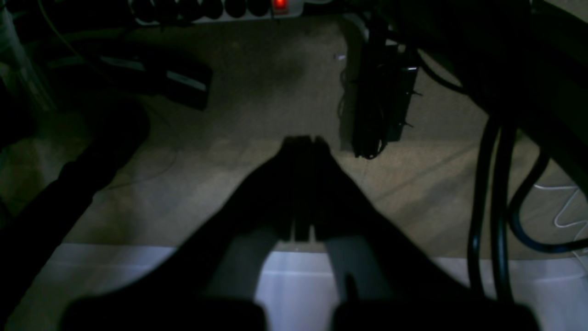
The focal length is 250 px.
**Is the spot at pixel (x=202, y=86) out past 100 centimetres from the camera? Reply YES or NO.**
NO

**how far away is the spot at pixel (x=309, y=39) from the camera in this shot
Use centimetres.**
55.9 centimetres

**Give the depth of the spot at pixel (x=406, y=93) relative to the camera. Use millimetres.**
579 millimetres

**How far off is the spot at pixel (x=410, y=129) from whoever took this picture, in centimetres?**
70.2 centimetres

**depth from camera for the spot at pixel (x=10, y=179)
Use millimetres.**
873 millimetres

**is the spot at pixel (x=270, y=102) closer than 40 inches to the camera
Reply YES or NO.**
YES

